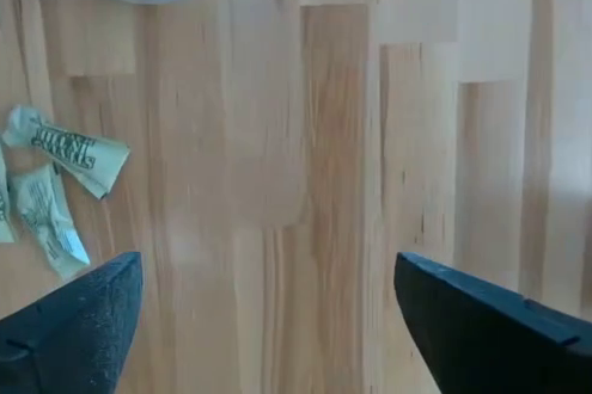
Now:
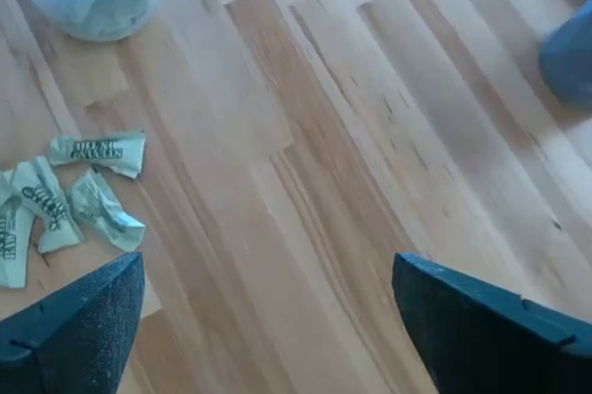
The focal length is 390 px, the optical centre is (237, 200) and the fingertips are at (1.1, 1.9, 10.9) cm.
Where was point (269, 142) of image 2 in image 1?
[272, 212]
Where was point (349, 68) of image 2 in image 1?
[406, 161]
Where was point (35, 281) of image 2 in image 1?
out of view
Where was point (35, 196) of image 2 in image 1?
out of view
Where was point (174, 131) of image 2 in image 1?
[166, 153]
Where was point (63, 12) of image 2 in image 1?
out of view
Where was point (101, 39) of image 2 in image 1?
out of view
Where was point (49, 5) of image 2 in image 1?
out of view
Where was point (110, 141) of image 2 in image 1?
[85, 143]
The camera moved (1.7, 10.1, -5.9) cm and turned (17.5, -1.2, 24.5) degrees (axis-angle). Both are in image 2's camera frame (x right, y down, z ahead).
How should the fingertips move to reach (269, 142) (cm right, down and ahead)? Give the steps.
Match in image 1: (272, 212)
Lens distortion: small
Corrected for the turn = (272, 212) rotated by (-17.5, 1.2, -24.5) degrees = (310, 314)
Disparity in y = 314 − 142 = 172 px
Pixels from centre = 314 − 200 = 114 px
Depth = (focal length × move down − pixels from centre × move ahead) / disparity = (390 × 10.1 − 114 × (-5.9)) / 172 = (3939 − (-672.6)) / 172 = 4611.6 / 172 = 26.8 cm
Right of the camera = (x − centre x) × depth / focal length = (269 − 237) × 26.8 / 390 = 2.2 cm
Down from the camera = (y − centre y) × depth / focal length = (142 − 200) × 26.8 / 390 = -4.0 cm
From the fingertips = (right, down, depth) − fingertips = (2.2, -4.0, 26.8) − (1.1, 1.9, 10.9) = (1.1, -5.9, 15.9) cm
If I closed now, would that point be between the fingertips? no
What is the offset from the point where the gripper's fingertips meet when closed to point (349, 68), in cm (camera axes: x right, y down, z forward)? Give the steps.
Match in image 1: (406, 161)
Lens distortion: small
Corrected for the turn = (406, 161) rotated by (-17.5, 1.2, -24.5) degrees = (407, 209)
Disparity in y = 209 − 68 = 141 px
Pixels from centre = 209 − 200 = 9 px
Depth = (focal length × move down − pixels from centre × move ahead) / disparity = (390 × 10.1 − 9 × (-5.9)) / 141 = (3939 − (-53.1)) / 141 = 3992.1 / 141 = 28.3 cm
Right of the camera = (x − centre x) × depth / focal length = (349 − 237) × 28.3 / 390 = 8.1 cm
Down from the camera = (y − centre y) × depth / focal length = (68 − 200) × 28.3 / 390 = -9.6 cm
From the fingertips = (right, down, depth) − fingertips = (8.1, -9.6, 28.3) − (1.1, 1.9, 10.9) = (7.0, -11.5, 17.4) cm
If I closed now, would that point be between the fingertips? no
